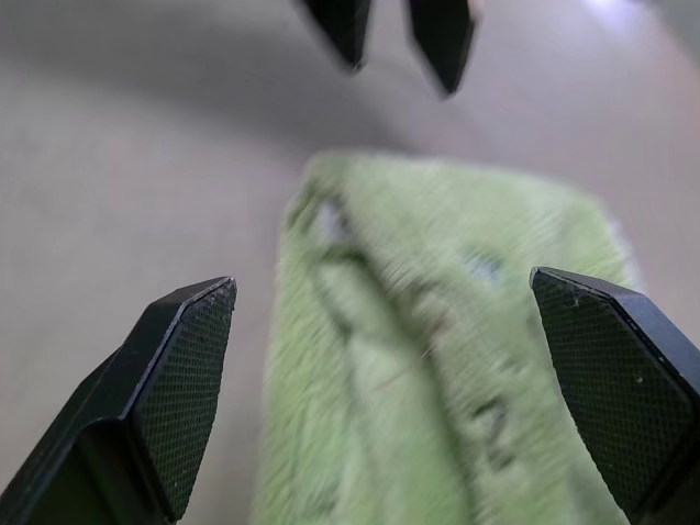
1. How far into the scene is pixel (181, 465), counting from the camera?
7.0 cm
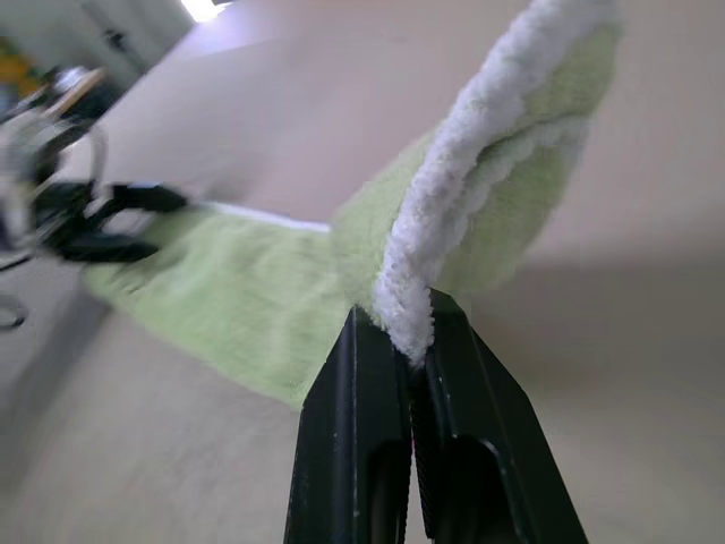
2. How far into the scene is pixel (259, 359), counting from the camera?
25.0 cm
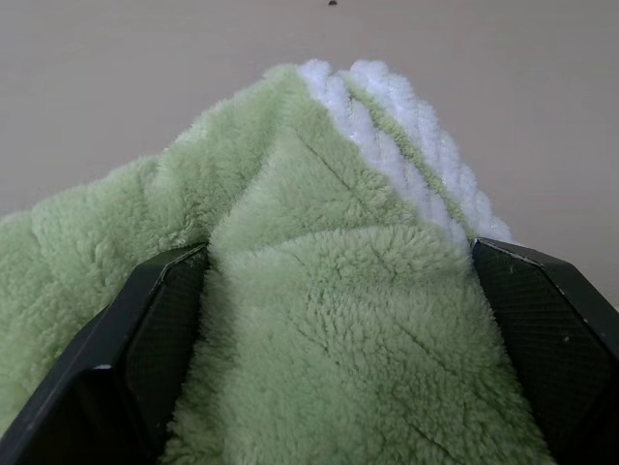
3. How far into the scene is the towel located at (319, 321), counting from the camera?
7.6 cm
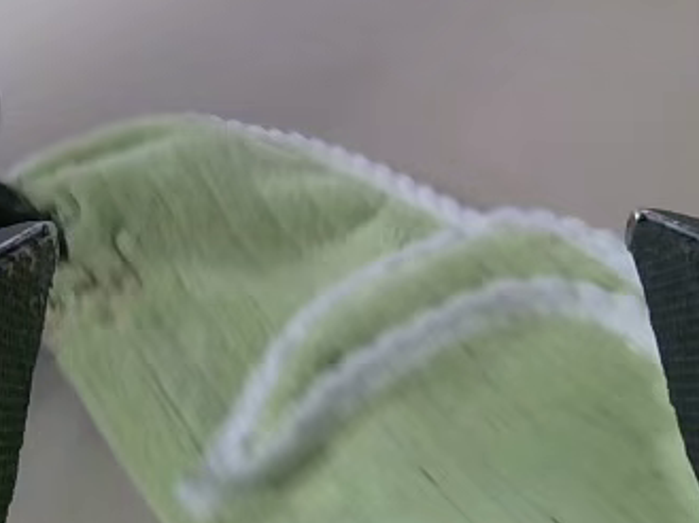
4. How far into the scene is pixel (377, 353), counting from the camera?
20.7 cm
